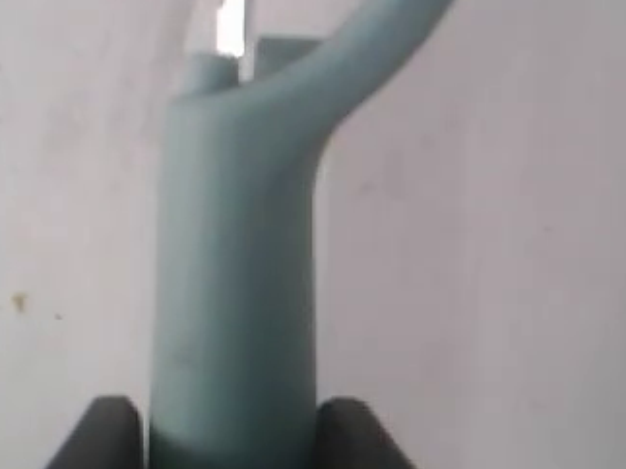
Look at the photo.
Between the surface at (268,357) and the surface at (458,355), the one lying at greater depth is the surface at (458,355).
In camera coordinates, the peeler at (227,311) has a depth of 0.110 metres.
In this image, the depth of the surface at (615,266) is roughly 0.152 metres.
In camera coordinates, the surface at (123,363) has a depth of 0.154 metres.
